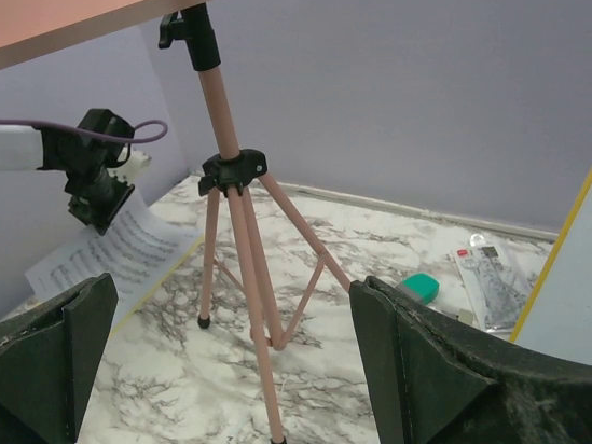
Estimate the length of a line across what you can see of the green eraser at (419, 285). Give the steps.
Real size ≈ 4.5 cm
Edges: (407, 278), (435, 296)
Size in pixels = √((435 - 407)² + (296 - 278)²) = 33 px
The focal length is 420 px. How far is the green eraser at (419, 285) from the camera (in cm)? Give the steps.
Distance = focal length · real size / size in pixels = 420 · 4.5 / 33 = 57.3 cm
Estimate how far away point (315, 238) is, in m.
0.499
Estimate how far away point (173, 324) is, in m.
0.673
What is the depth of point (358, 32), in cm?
66.2
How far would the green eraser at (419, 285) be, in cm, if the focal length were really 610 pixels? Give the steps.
Distance = focal length · real size / size in pixels = 610 · 4.5 / 33 = 83.2 cm
